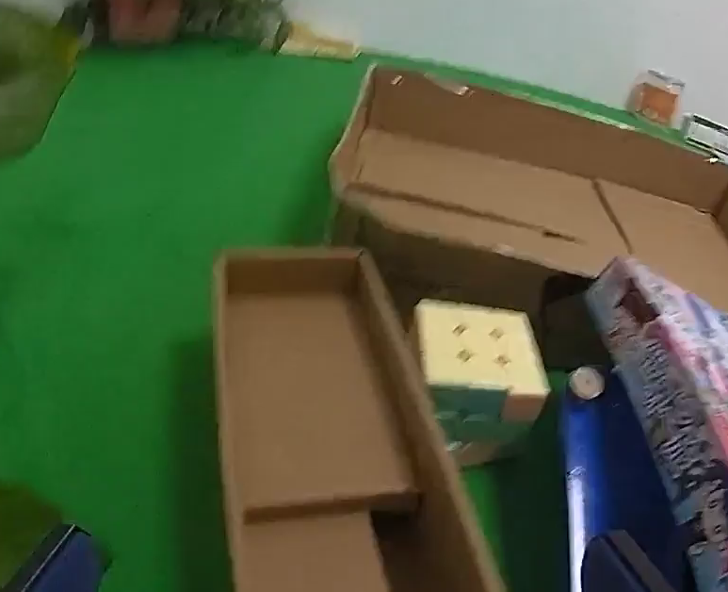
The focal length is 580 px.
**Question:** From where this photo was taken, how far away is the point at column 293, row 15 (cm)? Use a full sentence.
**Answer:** The distance between the lens and the point at column 293, row 15 is 100.5cm.

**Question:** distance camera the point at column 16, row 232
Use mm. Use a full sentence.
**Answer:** The distance from the camera to the point at column 16, row 232 is 345mm.

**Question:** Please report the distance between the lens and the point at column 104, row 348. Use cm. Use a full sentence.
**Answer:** The point at column 104, row 348 lies at roughly 27.3cm from the camera.

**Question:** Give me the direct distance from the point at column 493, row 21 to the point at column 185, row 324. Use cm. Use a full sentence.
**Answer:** In the real scene, the point at column 493, row 21 and the point at column 185, row 324 are separated by 93.3cm, point to point.

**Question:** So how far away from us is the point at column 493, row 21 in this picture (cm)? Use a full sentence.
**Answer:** From the viewpoint of this photo, the point at column 493, row 21 is 98.6cm away.

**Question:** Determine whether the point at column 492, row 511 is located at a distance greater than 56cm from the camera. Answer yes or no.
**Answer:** no

